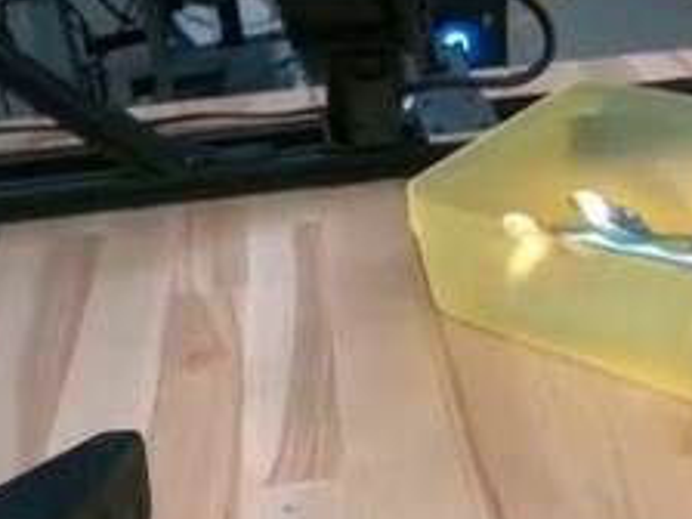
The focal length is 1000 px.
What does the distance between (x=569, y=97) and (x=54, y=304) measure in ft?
1.042

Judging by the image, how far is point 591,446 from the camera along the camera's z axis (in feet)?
1.364

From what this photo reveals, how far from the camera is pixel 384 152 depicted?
661 mm

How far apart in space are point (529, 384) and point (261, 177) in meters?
0.268

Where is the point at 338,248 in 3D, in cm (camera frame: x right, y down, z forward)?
(-0.3, -0.6, 59.0)

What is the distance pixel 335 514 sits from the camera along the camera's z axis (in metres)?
0.400

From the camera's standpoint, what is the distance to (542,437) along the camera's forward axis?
426 millimetres

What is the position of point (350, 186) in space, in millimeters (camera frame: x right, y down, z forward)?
(5, -46, 660)

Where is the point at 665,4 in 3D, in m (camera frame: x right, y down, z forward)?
(1.142, -0.905, 3.568)

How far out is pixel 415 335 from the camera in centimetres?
50.4

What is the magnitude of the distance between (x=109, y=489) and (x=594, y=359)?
0.390 metres

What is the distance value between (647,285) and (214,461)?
7.82 inches

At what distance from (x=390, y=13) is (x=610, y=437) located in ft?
0.973

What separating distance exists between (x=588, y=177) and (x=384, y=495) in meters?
0.285

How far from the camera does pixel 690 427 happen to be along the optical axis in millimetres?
420

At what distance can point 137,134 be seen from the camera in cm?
65.4

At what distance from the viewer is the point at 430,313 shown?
520 millimetres

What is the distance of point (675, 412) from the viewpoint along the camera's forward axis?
43.0cm
